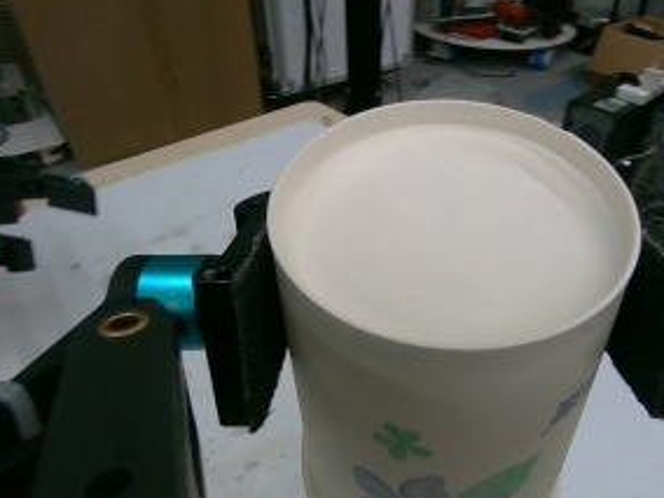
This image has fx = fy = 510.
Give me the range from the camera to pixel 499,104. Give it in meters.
2.338
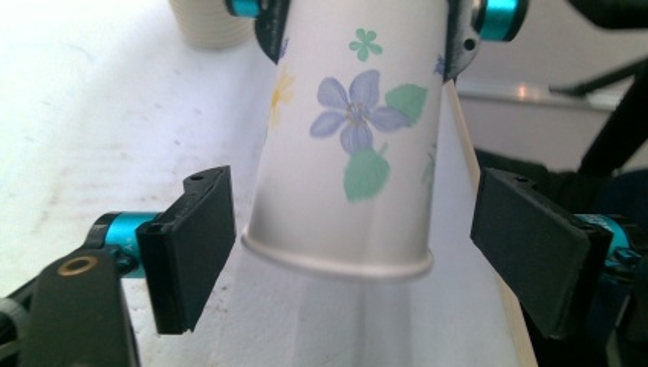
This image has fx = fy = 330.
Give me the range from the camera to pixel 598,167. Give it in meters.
0.401
